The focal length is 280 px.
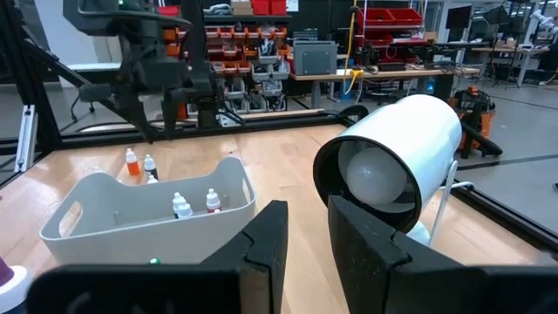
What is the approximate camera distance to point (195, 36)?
620 mm

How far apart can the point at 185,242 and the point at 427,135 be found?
24.3 centimetres

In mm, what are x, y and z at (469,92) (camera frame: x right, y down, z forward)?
(1368, -470, 2018)

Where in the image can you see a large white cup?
[393, 161]

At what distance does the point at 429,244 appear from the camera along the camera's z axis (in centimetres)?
32.1

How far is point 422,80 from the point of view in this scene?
2.446 meters

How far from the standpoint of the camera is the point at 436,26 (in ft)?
10.016

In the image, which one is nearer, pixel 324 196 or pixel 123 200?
pixel 324 196

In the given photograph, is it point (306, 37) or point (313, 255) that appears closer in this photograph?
point (313, 255)

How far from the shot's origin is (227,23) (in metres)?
1.763

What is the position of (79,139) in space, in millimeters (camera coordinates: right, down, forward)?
(-443, -38, 617)

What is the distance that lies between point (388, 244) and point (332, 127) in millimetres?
700

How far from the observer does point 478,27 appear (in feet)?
11.476

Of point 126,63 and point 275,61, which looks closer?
point 126,63

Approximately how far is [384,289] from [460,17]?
354.9cm

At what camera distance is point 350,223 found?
0.081 m

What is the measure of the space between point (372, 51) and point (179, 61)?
2342 millimetres

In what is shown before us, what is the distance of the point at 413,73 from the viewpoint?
83.31 inches
